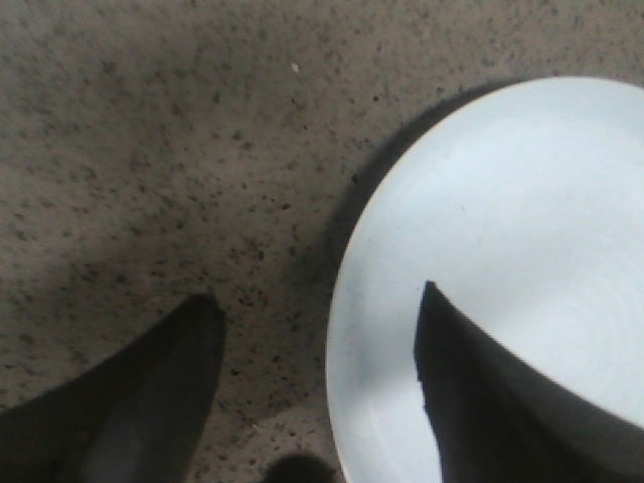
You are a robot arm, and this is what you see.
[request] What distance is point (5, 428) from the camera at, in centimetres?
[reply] Around 6.9 centimetres.
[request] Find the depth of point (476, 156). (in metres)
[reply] Around 0.168 metres.
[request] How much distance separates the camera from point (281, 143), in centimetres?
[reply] Around 16.4 centimetres.
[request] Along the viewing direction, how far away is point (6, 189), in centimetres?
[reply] Around 14.7 centimetres.
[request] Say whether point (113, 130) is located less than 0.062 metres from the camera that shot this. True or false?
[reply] False.
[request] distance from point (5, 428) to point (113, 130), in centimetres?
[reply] Around 10.5 centimetres.
